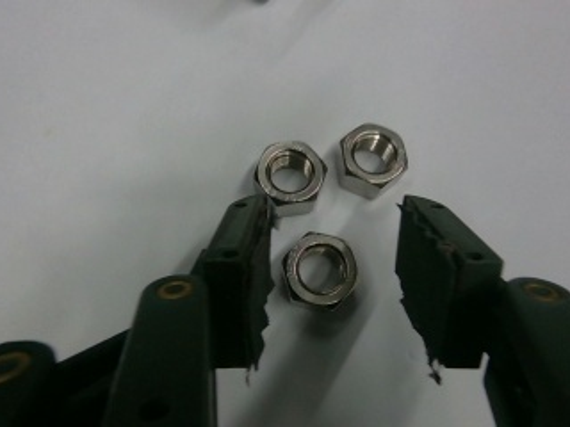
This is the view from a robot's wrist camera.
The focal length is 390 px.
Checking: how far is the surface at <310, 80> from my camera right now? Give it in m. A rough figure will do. 0.14 m.
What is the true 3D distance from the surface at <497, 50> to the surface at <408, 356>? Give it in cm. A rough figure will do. 12 cm.
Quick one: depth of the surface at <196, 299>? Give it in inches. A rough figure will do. 3 in.
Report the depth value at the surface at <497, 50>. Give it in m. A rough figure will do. 0.15 m.
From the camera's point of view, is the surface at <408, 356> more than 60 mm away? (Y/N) Y.
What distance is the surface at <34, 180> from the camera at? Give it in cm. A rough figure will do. 13 cm.
